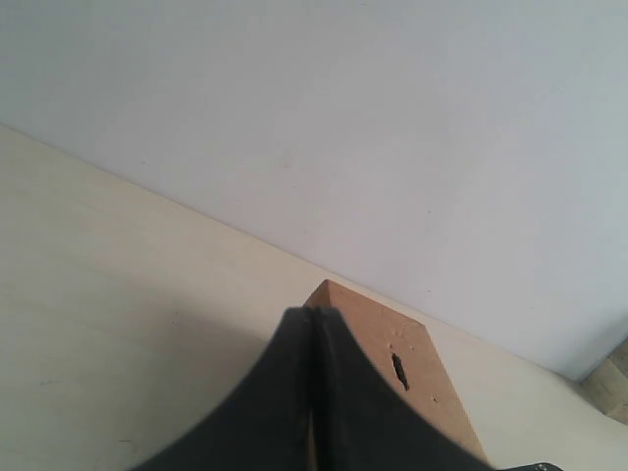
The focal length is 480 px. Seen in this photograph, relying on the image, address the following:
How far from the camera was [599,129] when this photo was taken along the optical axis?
2.288 ft

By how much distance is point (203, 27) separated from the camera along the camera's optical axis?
1.908ft

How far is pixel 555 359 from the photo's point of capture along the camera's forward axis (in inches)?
36.38

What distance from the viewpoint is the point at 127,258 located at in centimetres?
52.5

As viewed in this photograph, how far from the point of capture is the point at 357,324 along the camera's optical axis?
456 mm

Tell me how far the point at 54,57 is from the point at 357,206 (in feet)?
1.44

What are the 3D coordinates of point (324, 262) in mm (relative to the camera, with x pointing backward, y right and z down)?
(-765, 19, 78)

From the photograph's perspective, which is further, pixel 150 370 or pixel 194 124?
pixel 194 124

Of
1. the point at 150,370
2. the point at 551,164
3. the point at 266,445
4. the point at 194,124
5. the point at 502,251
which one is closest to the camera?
the point at 266,445

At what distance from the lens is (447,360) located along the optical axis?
0.74m

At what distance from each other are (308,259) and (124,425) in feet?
1.40

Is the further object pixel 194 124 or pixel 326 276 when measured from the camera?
pixel 326 276

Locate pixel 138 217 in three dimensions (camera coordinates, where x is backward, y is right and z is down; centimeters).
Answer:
(-60.6, -21.6, 0.5)

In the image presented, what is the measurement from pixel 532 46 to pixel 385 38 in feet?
0.64

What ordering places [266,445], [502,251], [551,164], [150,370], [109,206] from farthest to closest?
[502,251], [551,164], [109,206], [150,370], [266,445]

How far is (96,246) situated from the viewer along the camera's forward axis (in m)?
0.52

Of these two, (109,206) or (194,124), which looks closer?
(109,206)

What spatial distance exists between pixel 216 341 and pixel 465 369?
43.3 centimetres

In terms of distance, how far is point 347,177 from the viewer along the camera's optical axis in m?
0.70

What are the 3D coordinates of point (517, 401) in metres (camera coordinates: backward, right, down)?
(-0.749, 0.316, 0.289)

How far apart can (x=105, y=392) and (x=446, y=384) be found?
297 mm

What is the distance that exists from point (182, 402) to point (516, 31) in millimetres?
577

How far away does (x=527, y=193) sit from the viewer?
0.74 m
